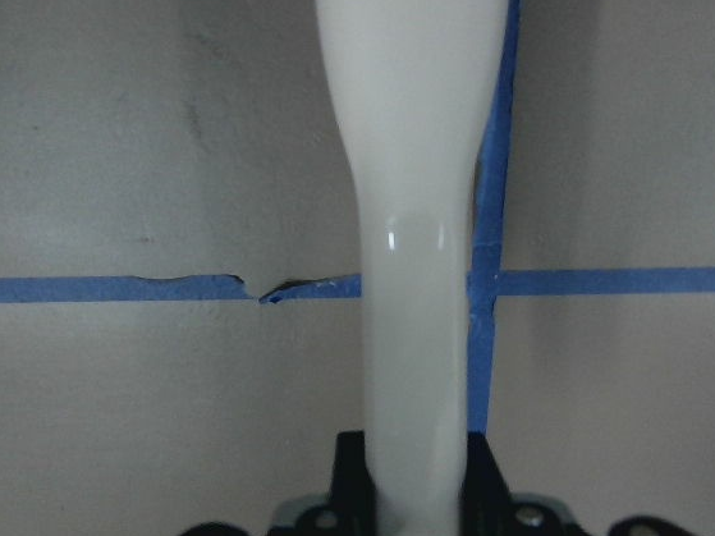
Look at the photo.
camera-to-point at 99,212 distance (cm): 19.8
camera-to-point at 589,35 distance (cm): 16.6
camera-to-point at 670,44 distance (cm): 16.6
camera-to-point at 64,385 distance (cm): 23.2
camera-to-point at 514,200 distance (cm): 19.0
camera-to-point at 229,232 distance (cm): 20.0
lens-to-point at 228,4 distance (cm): 16.7
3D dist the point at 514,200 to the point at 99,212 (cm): 13.7
